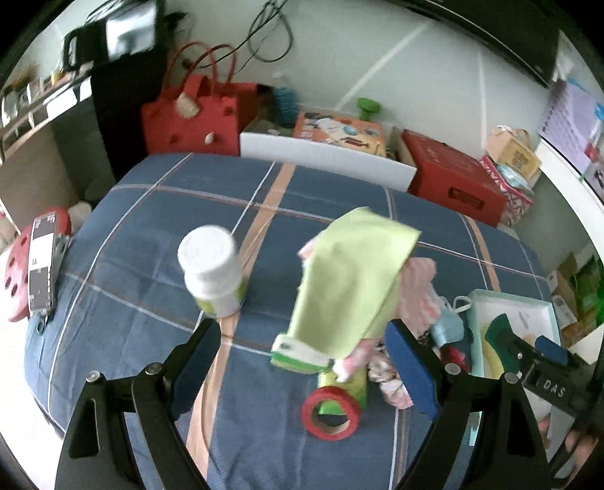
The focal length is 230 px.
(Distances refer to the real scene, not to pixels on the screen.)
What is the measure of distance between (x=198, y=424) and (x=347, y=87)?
843 millimetres

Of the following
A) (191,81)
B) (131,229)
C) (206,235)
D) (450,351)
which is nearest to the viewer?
(206,235)

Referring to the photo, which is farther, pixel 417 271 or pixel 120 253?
pixel 120 253

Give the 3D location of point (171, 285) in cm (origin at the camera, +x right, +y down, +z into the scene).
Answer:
(-16.2, 3.3, 25.9)

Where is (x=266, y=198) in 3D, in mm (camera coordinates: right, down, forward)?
(-56, -99, 370)

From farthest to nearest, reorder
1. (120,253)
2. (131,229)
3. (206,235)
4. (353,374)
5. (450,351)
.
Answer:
(131,229) > (120,253) > (450,351) > (206,235) > (353,374)

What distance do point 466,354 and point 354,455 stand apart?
7.94 inches

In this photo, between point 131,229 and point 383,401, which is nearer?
point 383,401

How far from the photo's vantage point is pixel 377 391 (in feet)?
0.696

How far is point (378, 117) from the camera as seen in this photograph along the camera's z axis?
0.627 meters

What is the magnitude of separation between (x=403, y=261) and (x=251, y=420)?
0.201 m

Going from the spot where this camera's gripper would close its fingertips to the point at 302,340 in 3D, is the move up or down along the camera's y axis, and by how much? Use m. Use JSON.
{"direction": "down", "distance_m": 0.020}

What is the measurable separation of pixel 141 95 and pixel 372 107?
2.159ft

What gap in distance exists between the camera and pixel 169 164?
1.358 feet

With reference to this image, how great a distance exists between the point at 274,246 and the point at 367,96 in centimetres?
61.7

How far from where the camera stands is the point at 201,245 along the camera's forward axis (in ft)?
0.602

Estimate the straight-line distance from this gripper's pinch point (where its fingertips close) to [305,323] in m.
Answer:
0.026

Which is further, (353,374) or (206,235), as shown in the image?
(206,235)

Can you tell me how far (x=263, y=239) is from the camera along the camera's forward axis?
1.044ft

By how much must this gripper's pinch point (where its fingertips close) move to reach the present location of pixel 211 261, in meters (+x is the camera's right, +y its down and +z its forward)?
(-0.071, -0.033, 0.046)

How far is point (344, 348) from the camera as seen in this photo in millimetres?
158

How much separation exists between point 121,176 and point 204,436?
62.1cm

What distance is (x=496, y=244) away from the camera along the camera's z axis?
1.305 feet

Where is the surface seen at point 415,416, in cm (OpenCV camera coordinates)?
(13.0, 17.7, 19.3)

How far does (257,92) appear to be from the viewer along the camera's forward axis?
0.484 metres

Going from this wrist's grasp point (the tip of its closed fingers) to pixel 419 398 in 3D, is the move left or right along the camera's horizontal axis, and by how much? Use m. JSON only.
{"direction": "right", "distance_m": 0.044}

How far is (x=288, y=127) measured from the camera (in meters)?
0.619
